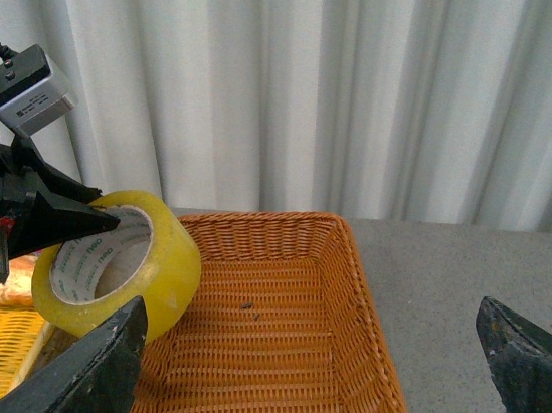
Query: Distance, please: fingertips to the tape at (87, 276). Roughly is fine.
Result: 11 inches in a straight line.
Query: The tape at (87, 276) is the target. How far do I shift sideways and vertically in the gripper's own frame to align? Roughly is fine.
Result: You'd move 6 inches left and 5 inches down.
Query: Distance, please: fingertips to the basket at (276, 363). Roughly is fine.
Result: 13 inches in a straight line.
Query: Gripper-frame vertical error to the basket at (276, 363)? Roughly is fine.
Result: Move the gripper 10 inches down.
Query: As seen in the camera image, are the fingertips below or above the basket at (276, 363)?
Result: The fingertips appear above the basket at (276, 363) in the camera image.
